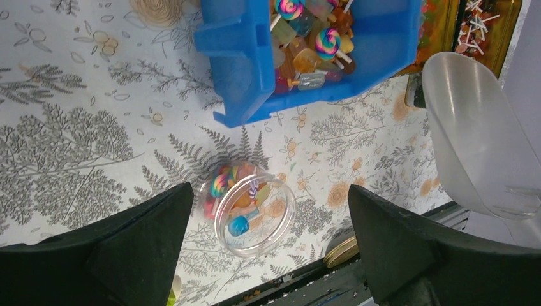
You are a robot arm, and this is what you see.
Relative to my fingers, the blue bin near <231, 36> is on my left.
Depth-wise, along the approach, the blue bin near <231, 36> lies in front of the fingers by 8.3 centimeters.
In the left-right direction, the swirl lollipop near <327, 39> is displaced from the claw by 5.2 centimeters to the right.
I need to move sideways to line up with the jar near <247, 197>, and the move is 2.3 centimeters to the left.
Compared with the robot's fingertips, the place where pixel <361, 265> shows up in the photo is lower.
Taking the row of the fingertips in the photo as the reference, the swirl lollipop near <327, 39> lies above it.
